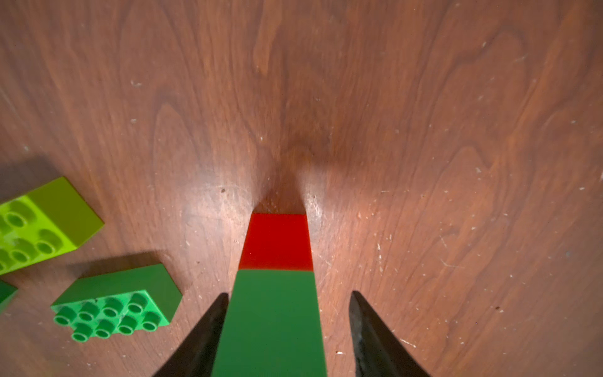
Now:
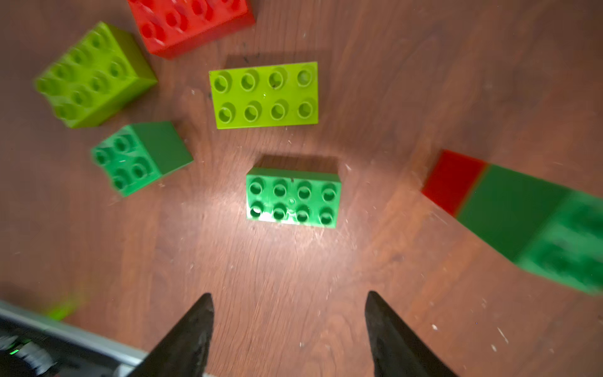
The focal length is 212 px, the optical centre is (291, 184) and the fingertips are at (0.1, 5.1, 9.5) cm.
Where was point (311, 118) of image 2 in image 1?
[67, 243]
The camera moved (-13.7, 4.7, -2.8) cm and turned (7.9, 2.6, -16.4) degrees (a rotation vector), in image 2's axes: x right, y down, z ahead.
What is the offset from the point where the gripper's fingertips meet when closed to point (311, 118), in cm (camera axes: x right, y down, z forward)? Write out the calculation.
Match in image 1: (67, 243)
Lens distortion: small
With the camera's turn undone = (67, 243) rotated by (-7.9, -2.6, 16.4) degrees = (26, 205)
Parallax in x = 26 - 311 = -285 px
Pixels from centre = 26 - 291 = -265 px
Depth = (focal length × move right - pixels from centre × move ahead) / parallax = (212 × (-13.7) - (-265) × (-2.8)) / (-285) = (-2904.4 - 742) / (-285) = -3646.4 / (-285) = 12.8 cm
Right of the camera ≈ 1.2 cm
Down from the camera ≈ -3.8 cm
From the fingertips = (right, down, depth) - fingertips = (1.2, -3.8, 12.8) - (0.1, 5.1, 9.5) = (1.1, -8.9, 3.3) cm
Between the fingers? no
